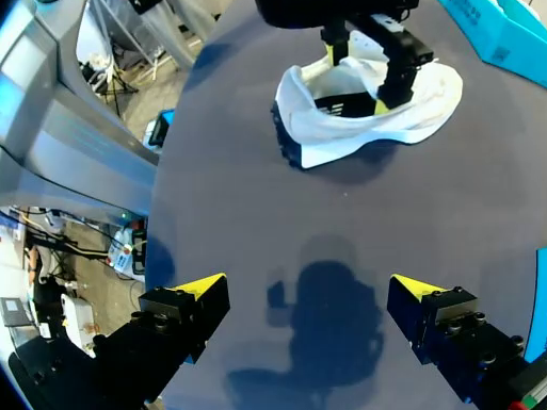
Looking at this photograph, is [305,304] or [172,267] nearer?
[305,304]

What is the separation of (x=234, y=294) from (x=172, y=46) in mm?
1664

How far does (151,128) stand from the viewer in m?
0.98

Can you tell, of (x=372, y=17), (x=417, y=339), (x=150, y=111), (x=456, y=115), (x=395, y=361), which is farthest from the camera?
(x=150, y=111)

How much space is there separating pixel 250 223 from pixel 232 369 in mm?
213

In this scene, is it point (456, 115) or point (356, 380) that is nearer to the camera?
point (356, 380)

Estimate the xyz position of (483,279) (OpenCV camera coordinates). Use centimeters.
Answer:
(27.4, 10.7, 18.9)

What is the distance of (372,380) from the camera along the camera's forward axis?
20.3cm

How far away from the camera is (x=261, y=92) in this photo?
1.105 ft

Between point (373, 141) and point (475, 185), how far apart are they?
166 mm

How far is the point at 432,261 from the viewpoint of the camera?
219mm

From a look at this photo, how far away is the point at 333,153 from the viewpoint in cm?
27.1

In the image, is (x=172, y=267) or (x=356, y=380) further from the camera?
(x=172, y=267)

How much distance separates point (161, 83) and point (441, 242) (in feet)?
7.15

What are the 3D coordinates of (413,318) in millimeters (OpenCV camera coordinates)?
(57, 50, 73)

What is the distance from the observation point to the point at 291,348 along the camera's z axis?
0.791 feet

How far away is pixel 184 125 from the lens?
36.4 centimetres

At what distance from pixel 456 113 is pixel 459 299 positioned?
1.117 ft

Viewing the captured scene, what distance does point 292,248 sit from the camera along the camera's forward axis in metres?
0.27

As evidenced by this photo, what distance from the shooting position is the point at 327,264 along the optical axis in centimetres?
25.4

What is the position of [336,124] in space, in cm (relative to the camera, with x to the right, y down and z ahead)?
(6.2, -8.2, 20.9)

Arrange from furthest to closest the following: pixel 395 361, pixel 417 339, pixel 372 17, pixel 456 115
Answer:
pixel 456 115 → pixel 395 361 → pixel 372 17 → pixel 417 339

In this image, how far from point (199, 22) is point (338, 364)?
184.0cm
